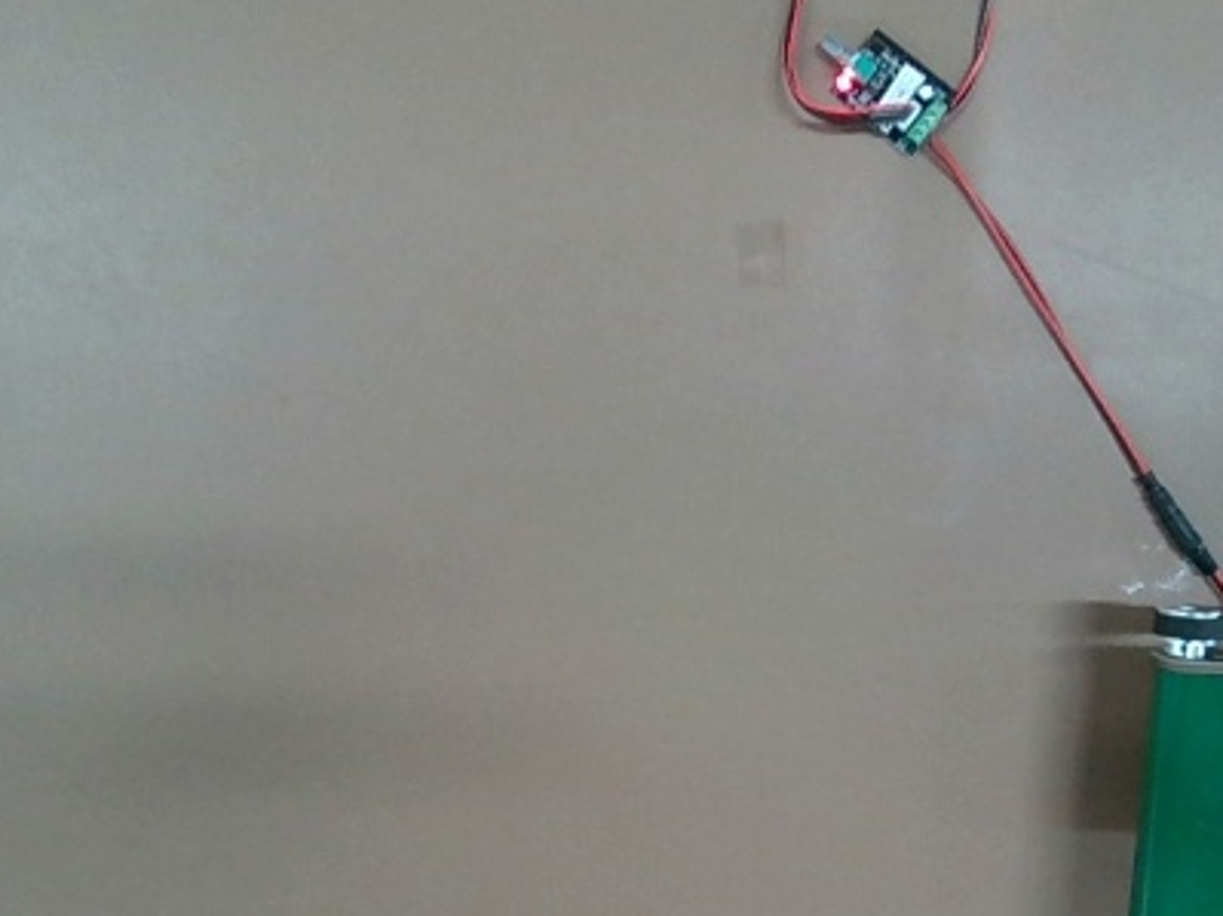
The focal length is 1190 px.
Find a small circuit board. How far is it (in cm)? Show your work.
Location: (884, 81)
Edges: (826, 40), (936, 128)
Apparent size = √((936 − 826)² + (128 − 40)²) = 141 px
True size ≈ 6.5 cm
Depth = focal length × true size / apparent size = 1190 × 6.5 / 141 = 54.9 cm
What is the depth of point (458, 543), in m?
0.58
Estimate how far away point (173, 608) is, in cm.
57.6
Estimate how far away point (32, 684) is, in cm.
57.9
